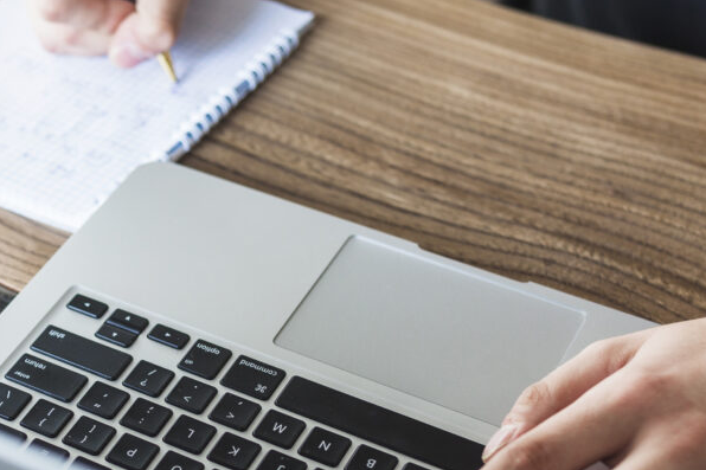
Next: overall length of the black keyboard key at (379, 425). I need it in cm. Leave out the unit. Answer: 8.0
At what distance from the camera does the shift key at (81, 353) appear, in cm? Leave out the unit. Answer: 56.7
